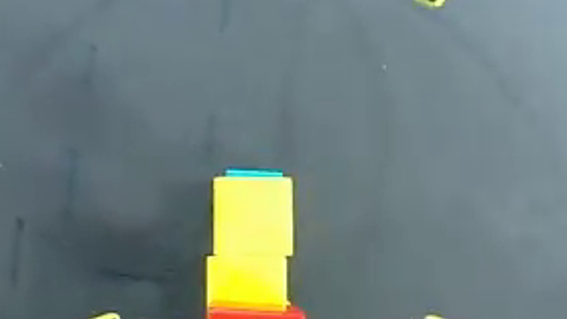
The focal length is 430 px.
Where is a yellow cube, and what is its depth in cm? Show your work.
Pixel: (253, 206)
Endpoints: (214, 217), (291, 217)
Size in the image = 291 − 214 = 77 px
True size ≈ 3.0 cm
Distance = focal length × true size / size in the image = 430 × 3.0 / 77 = 16.8 cm
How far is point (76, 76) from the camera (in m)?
0.26
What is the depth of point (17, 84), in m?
0.25
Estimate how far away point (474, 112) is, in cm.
28.6
